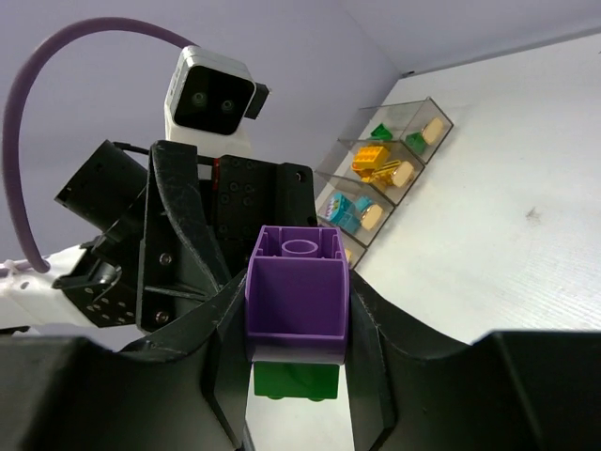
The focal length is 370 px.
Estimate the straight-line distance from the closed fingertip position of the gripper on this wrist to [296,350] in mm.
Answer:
41

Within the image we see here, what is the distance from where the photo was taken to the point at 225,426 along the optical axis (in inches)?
3.65

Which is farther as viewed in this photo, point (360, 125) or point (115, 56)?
point (360, 125)

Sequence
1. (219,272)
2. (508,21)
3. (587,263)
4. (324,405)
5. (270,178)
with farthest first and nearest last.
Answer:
(508,21) > (324,405) > (587,263) > (270,178) > (219,272)

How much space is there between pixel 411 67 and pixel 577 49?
0.398 m

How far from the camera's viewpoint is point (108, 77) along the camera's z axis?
0.669m

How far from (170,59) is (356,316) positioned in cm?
73.1

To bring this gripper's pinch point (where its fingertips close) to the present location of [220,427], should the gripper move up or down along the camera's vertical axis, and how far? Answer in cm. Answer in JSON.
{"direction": "down", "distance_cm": 2.8}

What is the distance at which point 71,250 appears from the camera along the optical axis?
1.109 ft

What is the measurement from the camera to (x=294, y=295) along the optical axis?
0.117 meters

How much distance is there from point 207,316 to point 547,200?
1.310 feet

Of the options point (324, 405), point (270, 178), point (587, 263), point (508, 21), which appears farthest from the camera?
point (508, 21)

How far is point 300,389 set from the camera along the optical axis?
13.0 centimetres

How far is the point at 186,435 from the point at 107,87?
74.5 cm

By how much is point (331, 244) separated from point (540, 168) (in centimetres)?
36.6

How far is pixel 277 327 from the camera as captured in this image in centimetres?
11.6

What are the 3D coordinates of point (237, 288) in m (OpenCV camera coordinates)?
(-0.019, 0.021, 0.119)

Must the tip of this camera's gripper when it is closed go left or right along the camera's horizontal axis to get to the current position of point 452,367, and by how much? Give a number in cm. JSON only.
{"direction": "right", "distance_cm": 1.8}

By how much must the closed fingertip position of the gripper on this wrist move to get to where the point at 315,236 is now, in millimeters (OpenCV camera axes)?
(7, -16, 1)

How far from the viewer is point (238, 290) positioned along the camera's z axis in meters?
0.118

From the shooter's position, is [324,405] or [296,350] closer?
[296,350]

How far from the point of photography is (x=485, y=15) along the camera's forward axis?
0.575 m

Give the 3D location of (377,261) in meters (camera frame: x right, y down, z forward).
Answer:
(0.115, 0.054, 0.535)

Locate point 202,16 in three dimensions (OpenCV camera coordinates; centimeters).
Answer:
(-18.1, -39.6, 70.0)

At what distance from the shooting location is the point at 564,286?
0.318 metres

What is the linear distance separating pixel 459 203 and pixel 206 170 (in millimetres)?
366

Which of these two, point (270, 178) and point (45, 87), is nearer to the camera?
point (270, 178)
